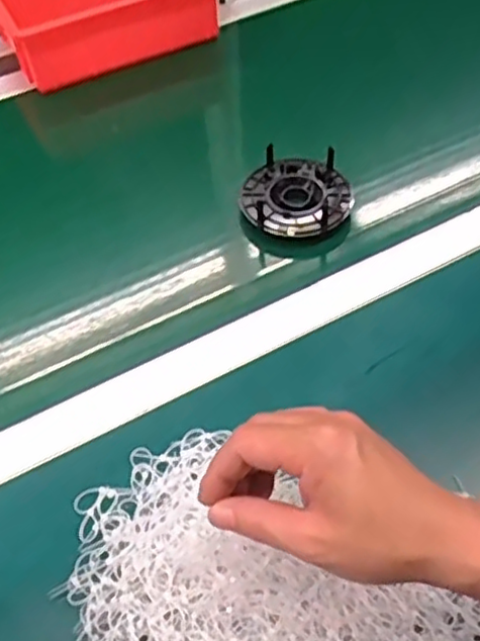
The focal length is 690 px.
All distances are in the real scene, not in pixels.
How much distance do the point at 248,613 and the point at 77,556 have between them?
0.123 m

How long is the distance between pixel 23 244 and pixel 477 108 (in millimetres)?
679

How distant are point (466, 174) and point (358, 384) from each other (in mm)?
277

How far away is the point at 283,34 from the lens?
4.021 ft

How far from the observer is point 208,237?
110.8 cm

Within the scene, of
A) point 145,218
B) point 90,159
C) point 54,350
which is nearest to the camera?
point 54,350

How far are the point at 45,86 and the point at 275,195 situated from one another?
303 mm

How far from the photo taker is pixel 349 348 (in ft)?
1.749

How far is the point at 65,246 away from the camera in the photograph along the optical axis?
3.429 ft

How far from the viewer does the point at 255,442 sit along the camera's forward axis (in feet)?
1.115

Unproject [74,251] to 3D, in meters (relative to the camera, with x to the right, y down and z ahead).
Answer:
(-0.246, -0.100, 1.051)

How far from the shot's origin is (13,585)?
0.441m

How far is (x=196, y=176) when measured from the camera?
3.392ft

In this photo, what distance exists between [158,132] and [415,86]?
402mm

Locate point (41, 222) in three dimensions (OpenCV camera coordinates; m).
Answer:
(-0.285, -0.138, 1.023)

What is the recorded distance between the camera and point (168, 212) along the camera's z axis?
1058 mm

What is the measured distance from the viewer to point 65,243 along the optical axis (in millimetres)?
1044

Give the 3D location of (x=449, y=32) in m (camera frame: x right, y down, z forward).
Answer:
(0.286, -0.389, 0.967)

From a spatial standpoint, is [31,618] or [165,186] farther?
[165,186]

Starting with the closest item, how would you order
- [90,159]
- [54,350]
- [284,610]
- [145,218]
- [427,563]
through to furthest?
[427,563] < [284,610] < [54,350] < [90,159] < [145,218]

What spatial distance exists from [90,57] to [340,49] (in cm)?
52.3

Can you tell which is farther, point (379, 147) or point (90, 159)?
point (379, 147)

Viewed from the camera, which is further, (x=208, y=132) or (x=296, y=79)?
(x=296, y=79)
